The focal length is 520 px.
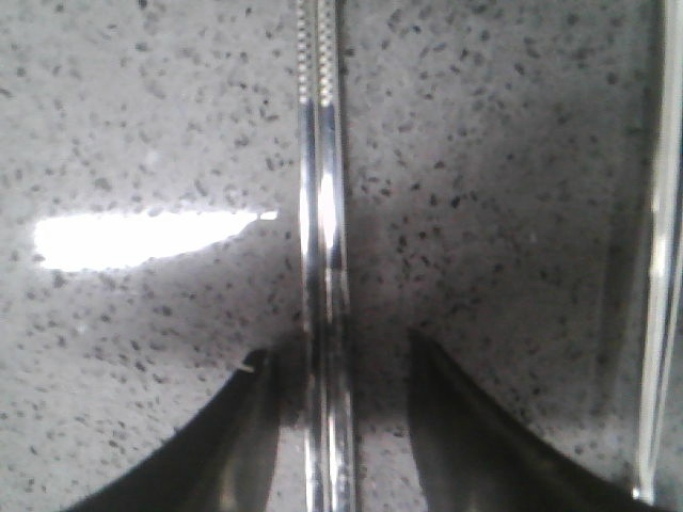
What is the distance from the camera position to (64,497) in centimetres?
13.3

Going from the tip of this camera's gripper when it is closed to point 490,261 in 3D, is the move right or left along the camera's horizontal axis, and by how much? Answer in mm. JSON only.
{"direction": "right", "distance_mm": 31}

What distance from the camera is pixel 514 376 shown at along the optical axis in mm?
125

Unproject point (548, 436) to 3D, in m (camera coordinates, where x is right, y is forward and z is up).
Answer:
(0.051, 0.129, -0.047)

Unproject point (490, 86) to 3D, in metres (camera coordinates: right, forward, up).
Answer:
(0.031, 0.108, 0.032)

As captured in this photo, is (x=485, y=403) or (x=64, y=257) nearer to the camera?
(x=485, y=403)

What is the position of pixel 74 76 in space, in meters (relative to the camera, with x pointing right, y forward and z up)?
(-0.053, 0.107, 0.034)

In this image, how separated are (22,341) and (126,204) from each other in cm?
4.2

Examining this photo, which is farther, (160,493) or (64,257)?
(64,257)

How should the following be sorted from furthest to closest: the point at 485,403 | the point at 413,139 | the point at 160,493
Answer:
1. the point at 413,139
2. the point at 485,403
3. the point at 160,493

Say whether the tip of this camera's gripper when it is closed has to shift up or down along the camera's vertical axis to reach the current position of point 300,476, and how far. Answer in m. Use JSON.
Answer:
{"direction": "down", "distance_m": 0.026}

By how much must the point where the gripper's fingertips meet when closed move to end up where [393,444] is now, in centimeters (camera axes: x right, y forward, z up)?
(1.1, 1.3, -1.7)

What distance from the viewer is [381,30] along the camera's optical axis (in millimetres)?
105

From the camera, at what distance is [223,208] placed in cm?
11.4

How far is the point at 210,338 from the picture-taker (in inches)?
4.81

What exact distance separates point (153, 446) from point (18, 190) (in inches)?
2.64

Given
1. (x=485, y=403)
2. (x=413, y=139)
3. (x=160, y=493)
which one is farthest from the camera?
(x=413, y=139)

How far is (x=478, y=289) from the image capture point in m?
0.119

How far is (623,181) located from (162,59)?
9.9 cm

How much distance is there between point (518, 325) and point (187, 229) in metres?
0.078

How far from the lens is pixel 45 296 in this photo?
11.9cm

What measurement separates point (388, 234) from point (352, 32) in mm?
42

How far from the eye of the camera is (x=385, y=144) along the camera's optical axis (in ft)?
0.364

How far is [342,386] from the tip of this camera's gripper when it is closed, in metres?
0.009

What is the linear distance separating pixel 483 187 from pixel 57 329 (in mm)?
101

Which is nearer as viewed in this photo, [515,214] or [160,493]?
[160,493]

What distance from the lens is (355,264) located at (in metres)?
0.117
